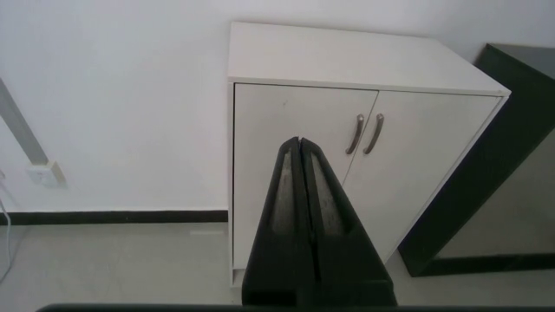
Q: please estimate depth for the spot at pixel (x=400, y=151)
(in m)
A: 0.541 m.
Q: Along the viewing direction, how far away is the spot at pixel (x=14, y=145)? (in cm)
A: It's 76.2 cm away.
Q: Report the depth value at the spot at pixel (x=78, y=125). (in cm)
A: That's 73.8 cm.
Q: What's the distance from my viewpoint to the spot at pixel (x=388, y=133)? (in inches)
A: The camera is 19.9 in from the spot at pixel (x=388, y=133).
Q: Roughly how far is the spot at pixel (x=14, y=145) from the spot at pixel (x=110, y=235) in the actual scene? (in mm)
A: Around 388 mm, point to point.
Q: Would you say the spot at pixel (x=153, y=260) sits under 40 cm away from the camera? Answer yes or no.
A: No
